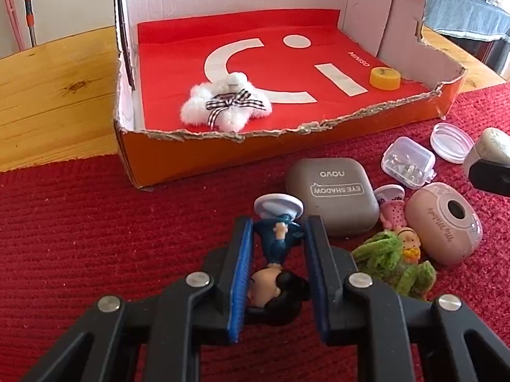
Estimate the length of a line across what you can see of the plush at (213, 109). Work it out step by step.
Real span ~ 6.3 cm
Edges: (181, 121), (265, 92)
Span in pixels = sqrt((265 - 181)**2 + (121 - 92)**2) = 89 px
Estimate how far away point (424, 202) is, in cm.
15.1
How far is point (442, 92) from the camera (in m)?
0.200
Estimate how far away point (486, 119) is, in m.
0.270
